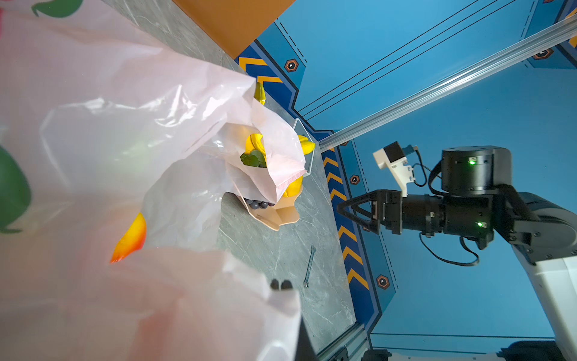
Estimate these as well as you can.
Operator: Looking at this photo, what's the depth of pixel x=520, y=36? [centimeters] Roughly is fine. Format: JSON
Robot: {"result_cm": 64}
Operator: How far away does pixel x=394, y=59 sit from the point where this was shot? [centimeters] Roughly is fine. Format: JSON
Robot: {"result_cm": 67}
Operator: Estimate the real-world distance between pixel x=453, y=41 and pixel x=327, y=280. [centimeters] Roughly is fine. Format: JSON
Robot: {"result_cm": 81}
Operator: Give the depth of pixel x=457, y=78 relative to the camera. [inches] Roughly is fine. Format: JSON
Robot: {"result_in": 29}
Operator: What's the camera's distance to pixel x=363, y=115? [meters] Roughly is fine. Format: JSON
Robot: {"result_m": 0.90}
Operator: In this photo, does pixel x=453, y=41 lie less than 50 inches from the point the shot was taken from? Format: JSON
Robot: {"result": true}
